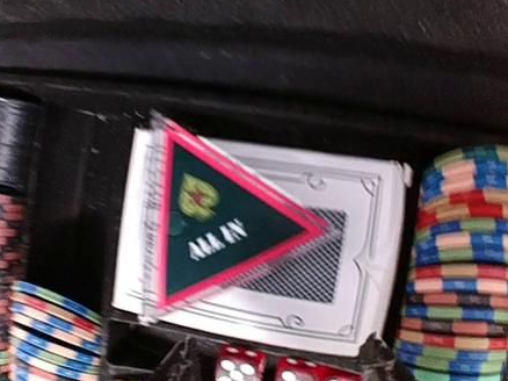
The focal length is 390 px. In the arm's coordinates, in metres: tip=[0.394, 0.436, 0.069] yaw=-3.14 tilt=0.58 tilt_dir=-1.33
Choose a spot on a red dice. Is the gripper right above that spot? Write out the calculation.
Red dice: pixel (240, 367)
Spot straight below the gripper: (290, 335)
Gap right in the picture: about -0.019 m
Gap up in the picture: about -0.017 m
Picture right, in the arm's axes = (cos(yaw), sin(yaw)) = (cos(-3.14), sin(-3.14)) = (-1.000, -0.002)
Picture up, in the arm's axes = (-sin(yaw), cos(yaw)) = (0.002, -1.000)
Move = gap right * picture right + gap up * picture up = -0.019 * (-1.000, -0.002) + (-0.017) * (0.002, -1.000) = (0.019, 0.017) m
Goal = tip + move = (0.394, 0.436) + (0.019, 0.017) = (0.413, 0.453) m
Distance to move = sqrt(0.019^2 + 0.017^2) = 0.025 m
Lined up (within 0.02 m)? 0.025 >= 0.02, so no
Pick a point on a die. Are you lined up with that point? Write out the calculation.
Die: pixel (297, 375)
Spot straight below the gripper: (290, 335)
Gap right in the picture: about 0.001 m
Gap up in the picture: about -0.019 m
Picture right, in the arm's axes = (cos(yaw), sin(yaw)) = (cos(-3.14), sin(-3.14)) = (-1.000, -0.002)
Picture up, in the arm's axes = (-sin(yaw), cos(yaw)) = (0.002, -1.000)
Move = gap right * picture right + gap up * picture up = 0.001 * (-1.000, -0.002) + (-0.019) * (0.002, -1.000) = (-0.001, 0.019) m
Goal = tip + move = (0.394, 0.436) + (-0.001, 0.019) = (0.393, 0.455) m
Distance to move = sqrt((-0.001)^2 + 0.019^2) = 0.019 m
Lined up (within 0.02 m)? 0.019 < 0.02, so yes
